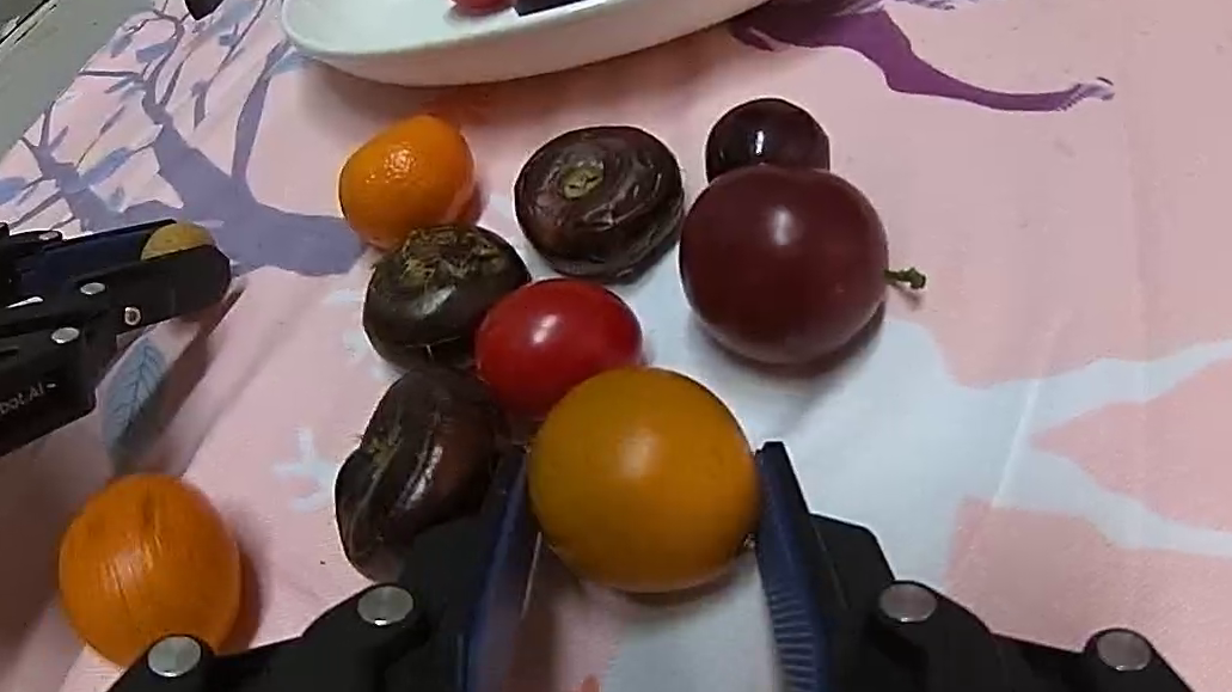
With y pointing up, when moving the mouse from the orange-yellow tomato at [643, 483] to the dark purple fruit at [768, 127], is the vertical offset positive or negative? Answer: positive
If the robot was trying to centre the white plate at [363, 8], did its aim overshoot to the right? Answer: yes
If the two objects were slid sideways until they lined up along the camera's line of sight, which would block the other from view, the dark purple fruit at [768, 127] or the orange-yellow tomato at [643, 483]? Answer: the orange-yellow tomato
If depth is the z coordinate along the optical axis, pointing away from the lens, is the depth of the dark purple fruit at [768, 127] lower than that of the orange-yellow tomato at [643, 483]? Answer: no
